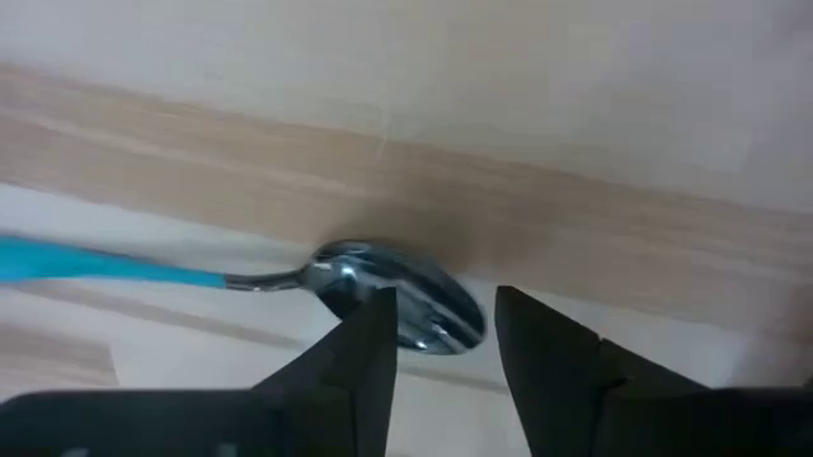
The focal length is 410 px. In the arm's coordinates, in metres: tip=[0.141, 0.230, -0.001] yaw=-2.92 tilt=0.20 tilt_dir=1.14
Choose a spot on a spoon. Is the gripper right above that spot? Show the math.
Spoon: at (426, 302)
Spot straight below the gripper: (447, 301)
Offset right in the picture ≈ -0.006 m
Offset up in the picture ≈ 0.000 m
Picture right, in the arm's axes = (cos(yaw), sin(yaw)) = (cos(-2.92), sin(-2.92)) = (-0.976, -0.220)
Picture up, in the arm's axes = (-sin(yaw), cos(yaw)) = (0.220, -0.976)
Move = offset right * picture right + offset up * picture up = -0.006 * (-0.976, -0.220) + 0.000 * (0.220, -0.976) = (0.006, 0.001) m
New position = tip + move = (0.141, 0.230) + (0.006, 0.001) = (0.147, 0.231) m
Distance to move = sqrt(0.006^2 + 0.001^2) = 0.006 m
Lined up (within 0.02 m)? 0.006 < 0.02, so yes
